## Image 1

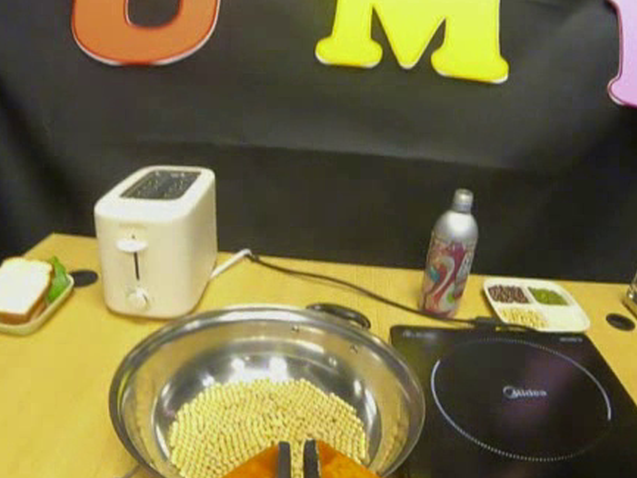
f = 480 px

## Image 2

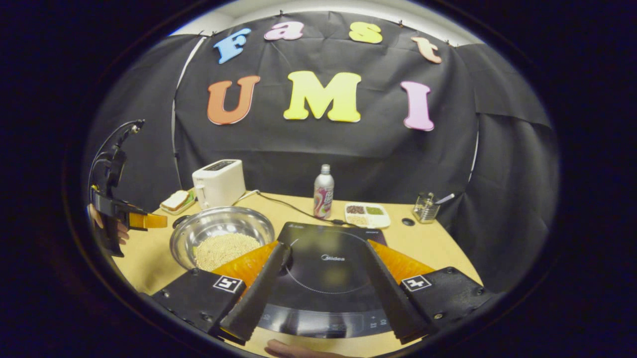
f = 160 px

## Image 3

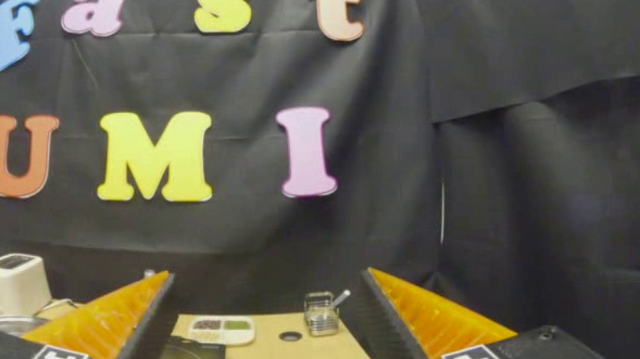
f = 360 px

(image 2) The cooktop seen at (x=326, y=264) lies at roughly 11.1 inches from the camera.
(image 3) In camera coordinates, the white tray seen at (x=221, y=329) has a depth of 30.4 inches.
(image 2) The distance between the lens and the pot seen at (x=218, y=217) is 14.9 inches.
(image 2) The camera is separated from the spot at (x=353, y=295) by 7.8 inches.
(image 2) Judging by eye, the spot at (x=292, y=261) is 11.2 inches from the camera.
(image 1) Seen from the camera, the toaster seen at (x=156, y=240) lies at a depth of 20.1 inches.
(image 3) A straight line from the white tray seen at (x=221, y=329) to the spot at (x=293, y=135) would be 26.2 inches long.
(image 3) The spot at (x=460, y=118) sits 38.4 inches from the camera.
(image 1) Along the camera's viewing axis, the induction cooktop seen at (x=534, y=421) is 14.5 inches out.
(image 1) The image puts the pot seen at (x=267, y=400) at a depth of 16.8 inches.
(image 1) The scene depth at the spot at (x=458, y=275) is 23.6 inches.
